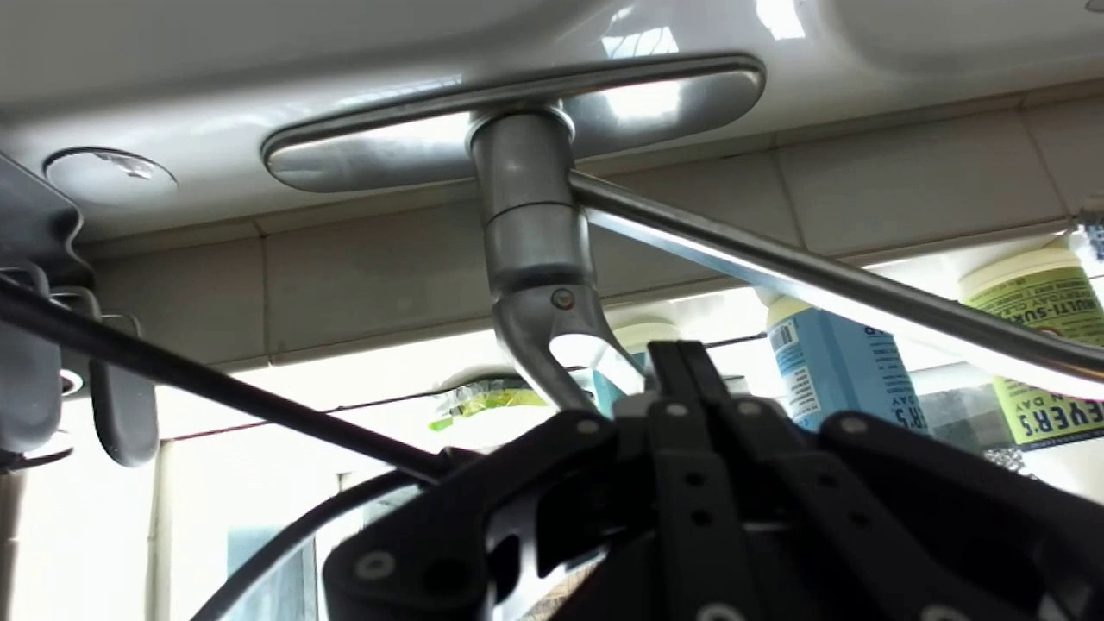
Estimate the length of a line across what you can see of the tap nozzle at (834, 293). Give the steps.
Actual span ≈ 2.0 cm
Edges: (829, 310), (845, 264)
Span in the image = √((845 − 829)² + (310 − 264)²) = 49 px
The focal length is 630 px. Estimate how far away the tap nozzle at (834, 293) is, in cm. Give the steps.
Distance = focal length × actual span ÷ span in the image = 630 × 2.0 ÷ 49 = 25.7 cm
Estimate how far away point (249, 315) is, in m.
0.356
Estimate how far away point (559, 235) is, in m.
0.273
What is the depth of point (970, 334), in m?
0.226
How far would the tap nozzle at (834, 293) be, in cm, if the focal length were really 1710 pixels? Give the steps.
Distance = focal length × actual span ÷ span in the image = 1710 × 2.0 ÷ 49 = 69.8 cm
